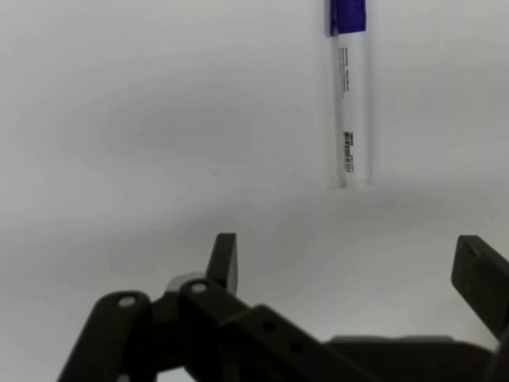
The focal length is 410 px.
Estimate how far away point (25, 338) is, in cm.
28.7
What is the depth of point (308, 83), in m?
0.242
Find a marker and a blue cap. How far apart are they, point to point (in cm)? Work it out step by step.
Marker: at (359, 150), depth ≈ 24.9 cm
Blue cap: at (349, 21), depth ≈ 22.1 cm
Difference across the image ≈ 6.8 cm
Depth difference = 24.9 − 22.1 = 2.8 cm
Distance = √(difference across the image² + depth difference²) = √(6.8² + 2.8²) = 7.4 cm
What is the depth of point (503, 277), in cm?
12.7
